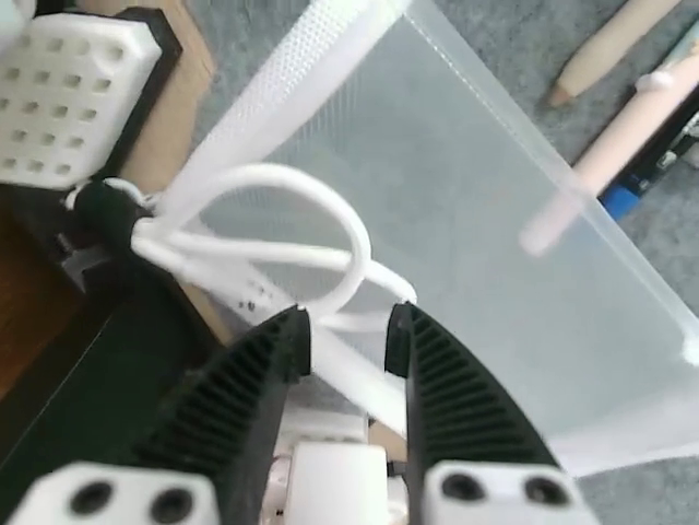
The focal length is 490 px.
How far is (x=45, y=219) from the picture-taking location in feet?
0.625

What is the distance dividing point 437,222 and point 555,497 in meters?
0.125

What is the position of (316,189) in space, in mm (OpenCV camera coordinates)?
(-9, -23, 173)

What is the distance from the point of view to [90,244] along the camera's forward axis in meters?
0.194

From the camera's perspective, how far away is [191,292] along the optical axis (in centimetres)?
21.1

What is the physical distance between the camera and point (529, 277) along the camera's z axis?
0.647ft

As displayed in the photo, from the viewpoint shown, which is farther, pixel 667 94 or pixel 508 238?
pixel 508 238

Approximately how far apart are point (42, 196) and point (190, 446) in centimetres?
14.0

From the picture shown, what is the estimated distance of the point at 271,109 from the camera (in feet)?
0.556

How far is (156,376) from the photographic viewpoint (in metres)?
0.200

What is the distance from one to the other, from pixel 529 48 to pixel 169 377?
0.593ft

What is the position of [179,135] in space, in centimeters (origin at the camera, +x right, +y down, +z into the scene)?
(-5.8, -4.3, 17.6)

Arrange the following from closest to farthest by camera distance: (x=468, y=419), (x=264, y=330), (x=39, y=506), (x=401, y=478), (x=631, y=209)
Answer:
(x=39, y=506) < (x=468, y=419) < (x=264, y=330) < (x=631, y=209) < (x=401, y=478)

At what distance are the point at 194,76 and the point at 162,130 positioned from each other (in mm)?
24

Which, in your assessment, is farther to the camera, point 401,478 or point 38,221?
point 401,478

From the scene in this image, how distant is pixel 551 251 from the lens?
191 millimetres

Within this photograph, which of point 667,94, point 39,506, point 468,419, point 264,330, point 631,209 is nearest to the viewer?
point 39,506

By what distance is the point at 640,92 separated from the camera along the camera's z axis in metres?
0.159

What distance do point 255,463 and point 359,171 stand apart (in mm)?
111

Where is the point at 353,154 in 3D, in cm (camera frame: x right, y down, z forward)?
(0.4, -3.6, 17.6)

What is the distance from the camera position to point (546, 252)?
19.1 centimetres

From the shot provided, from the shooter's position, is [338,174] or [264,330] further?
[338,174]

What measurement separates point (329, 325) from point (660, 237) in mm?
132
